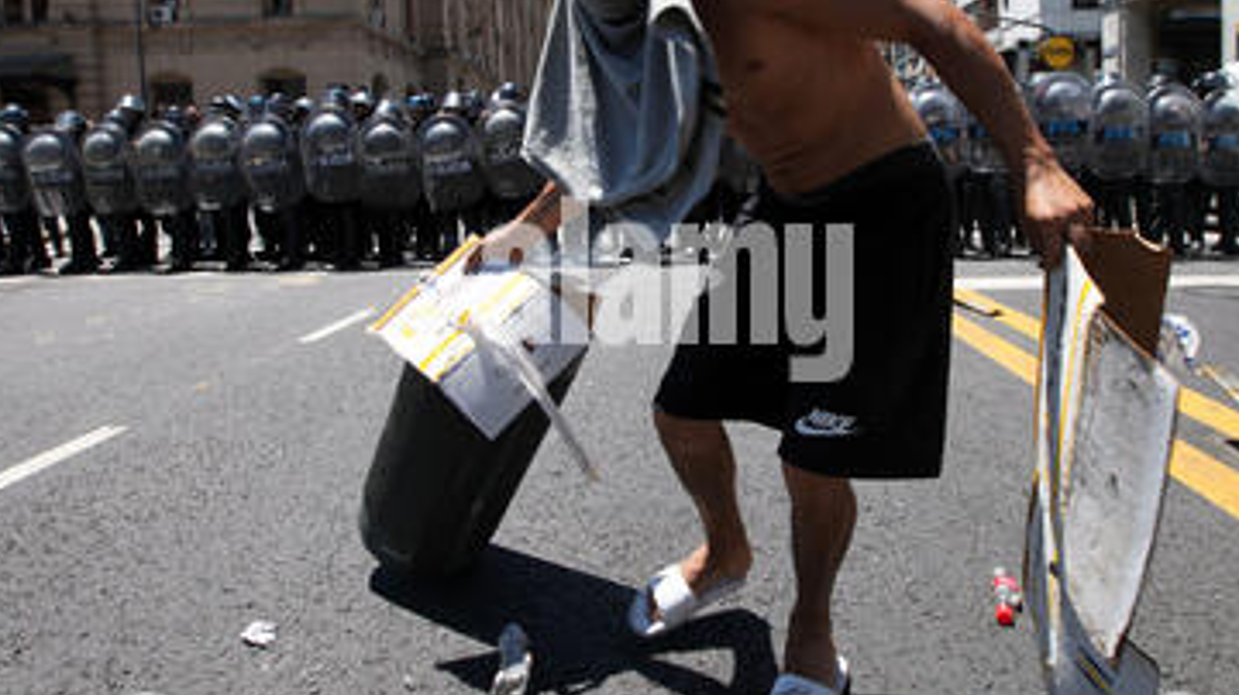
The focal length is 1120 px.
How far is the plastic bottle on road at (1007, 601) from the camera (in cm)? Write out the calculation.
Opposite edges: (1003, 567), (1009, 627)
True size: about 14.5 cm
Size in the image = sqrt((1009 - 1003)^2 + (627 - 567)^2) = 60 px
Depth = focal length * true size / size in the image = 1120 * 14.5 / 60 = 270.7 cm
